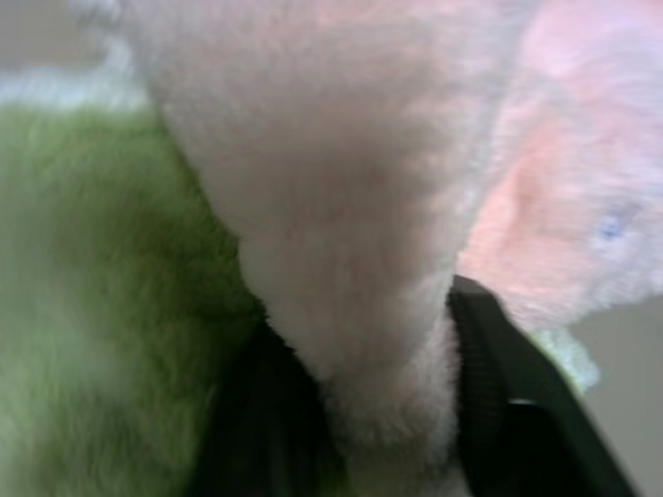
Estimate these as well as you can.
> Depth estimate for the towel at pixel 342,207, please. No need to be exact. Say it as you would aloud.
six centimetres
